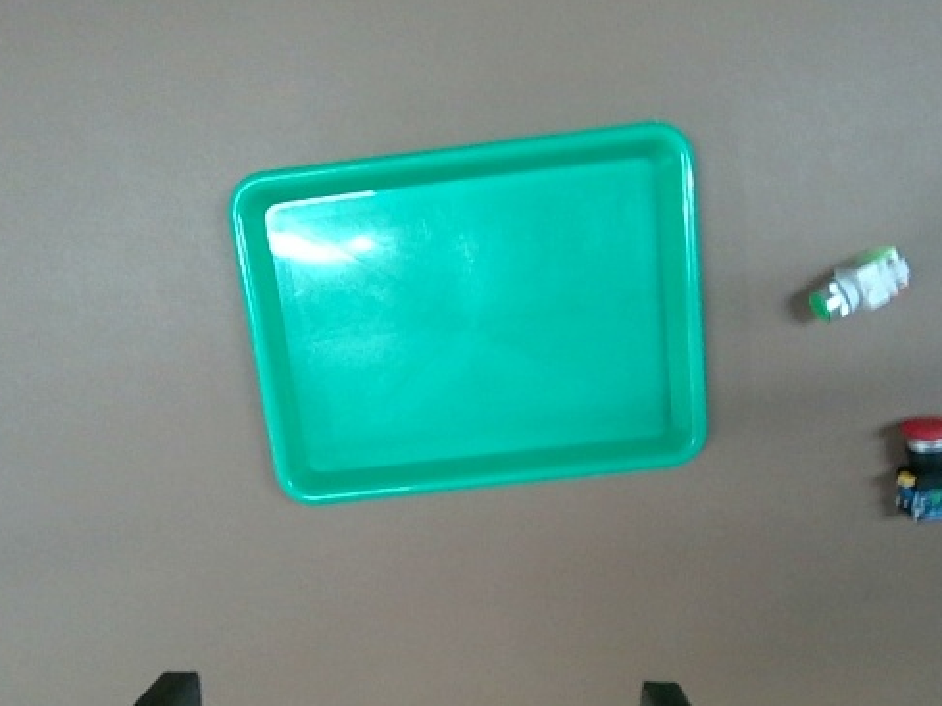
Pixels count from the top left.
[INFO] the green tray at pixel (477, 314) span across (centimeters): 33.4
[INFO] the red-capped dark button at pixel (927, 426) camera range (centimeters): 57.8
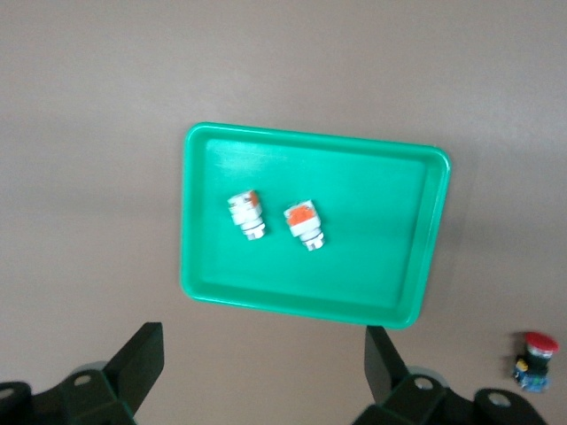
[INFO] the red-capped dark button at pixel (540, 341) camera range (centimeters): 47.1
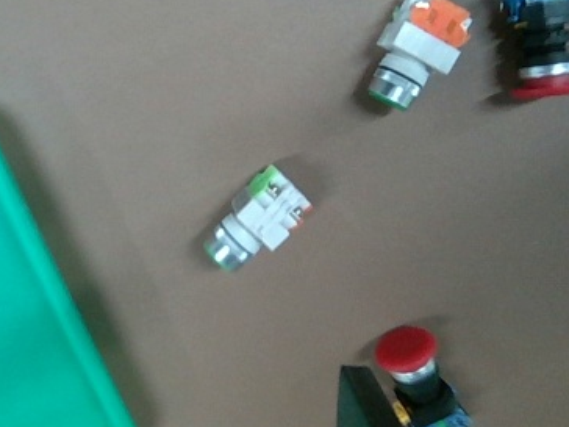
[INFO] the red-capped dark button at pixel (407, 348) camera range (centimeters): 37.4
